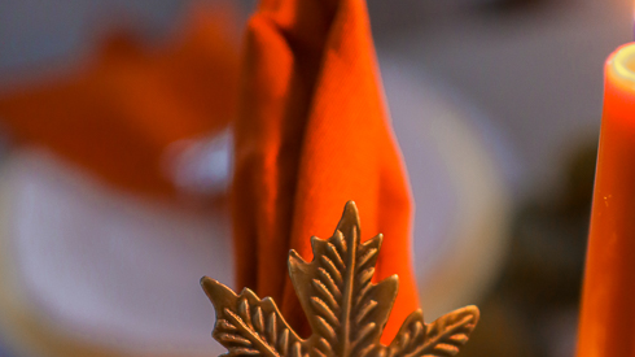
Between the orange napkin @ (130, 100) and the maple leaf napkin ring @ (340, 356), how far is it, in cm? 39.0
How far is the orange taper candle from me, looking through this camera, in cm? 32.0
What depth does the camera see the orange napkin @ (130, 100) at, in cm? 66.3
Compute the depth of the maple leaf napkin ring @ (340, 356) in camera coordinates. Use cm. 31.2
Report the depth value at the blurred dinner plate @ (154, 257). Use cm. 61.7
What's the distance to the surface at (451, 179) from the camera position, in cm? 63.5
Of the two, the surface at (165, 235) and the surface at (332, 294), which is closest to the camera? surface at (332, 294)
